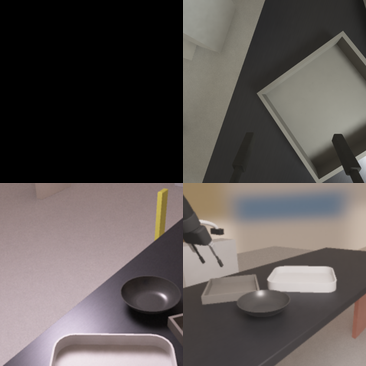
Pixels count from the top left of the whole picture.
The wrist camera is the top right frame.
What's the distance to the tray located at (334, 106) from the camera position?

about 0.192 meters

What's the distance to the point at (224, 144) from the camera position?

about 0.246 meters

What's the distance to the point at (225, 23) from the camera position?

about 1.103 meters

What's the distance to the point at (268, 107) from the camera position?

about 0.196 meters

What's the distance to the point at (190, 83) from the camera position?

about 1.249 meters

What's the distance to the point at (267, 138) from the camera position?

about 0.224 meters

